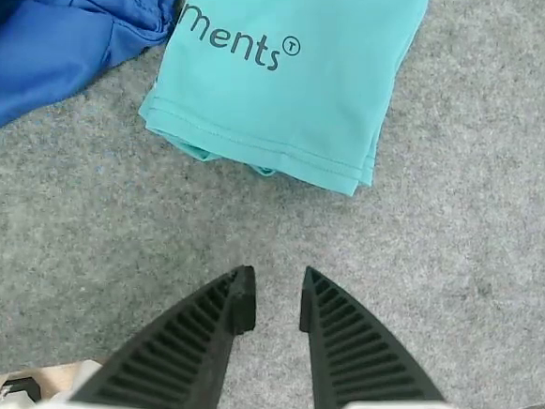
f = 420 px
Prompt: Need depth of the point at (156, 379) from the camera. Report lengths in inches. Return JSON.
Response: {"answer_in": 3.4}

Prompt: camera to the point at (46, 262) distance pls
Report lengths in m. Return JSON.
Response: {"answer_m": 0.242}

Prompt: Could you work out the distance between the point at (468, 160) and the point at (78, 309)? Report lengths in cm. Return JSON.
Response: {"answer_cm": 28.1}

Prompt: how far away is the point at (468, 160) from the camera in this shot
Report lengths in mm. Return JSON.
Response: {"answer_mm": 312}

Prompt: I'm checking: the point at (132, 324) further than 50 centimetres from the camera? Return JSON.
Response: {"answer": false}

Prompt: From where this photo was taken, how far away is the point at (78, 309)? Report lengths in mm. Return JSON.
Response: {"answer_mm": 246}

